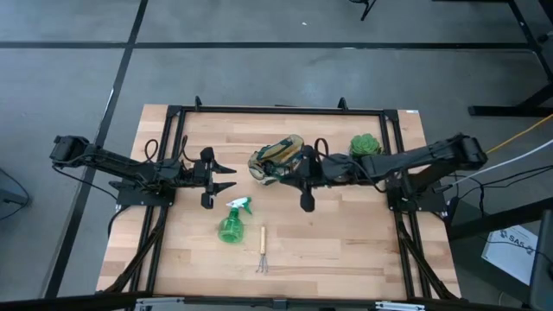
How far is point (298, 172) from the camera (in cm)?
78.8
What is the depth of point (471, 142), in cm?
68.2
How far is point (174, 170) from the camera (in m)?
0.770
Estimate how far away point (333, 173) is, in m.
0.660
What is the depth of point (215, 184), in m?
0.840
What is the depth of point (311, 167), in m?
0.715
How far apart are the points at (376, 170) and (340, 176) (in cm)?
10.2
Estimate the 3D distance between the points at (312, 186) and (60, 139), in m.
0.714
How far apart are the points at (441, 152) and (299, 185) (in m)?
0.359
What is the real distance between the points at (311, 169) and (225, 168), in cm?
29.9
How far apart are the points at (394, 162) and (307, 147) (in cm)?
23.8
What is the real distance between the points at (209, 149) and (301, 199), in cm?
34.2
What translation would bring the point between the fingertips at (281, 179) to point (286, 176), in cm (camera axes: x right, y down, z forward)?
1.5, -0.9, -1.1
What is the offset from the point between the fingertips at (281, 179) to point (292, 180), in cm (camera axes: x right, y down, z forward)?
3.2, 0.0, -3.0
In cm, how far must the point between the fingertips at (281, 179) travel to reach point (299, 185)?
8.1
